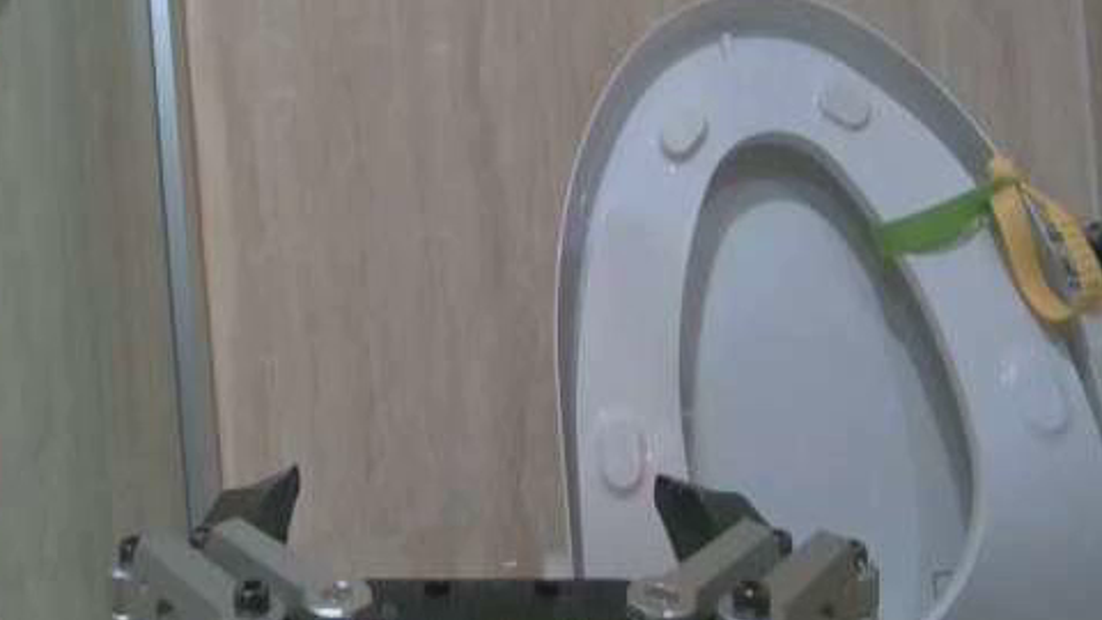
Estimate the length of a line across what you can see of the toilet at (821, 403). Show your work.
True span ≈ 35.8 cm
Edge pixels: (563, 429), (1093, 377)
Span in the image = √((1093 − 563)² + (429 − 377)²) = 533 px
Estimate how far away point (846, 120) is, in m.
0.57
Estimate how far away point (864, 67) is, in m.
0.59
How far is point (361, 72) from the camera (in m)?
0.87
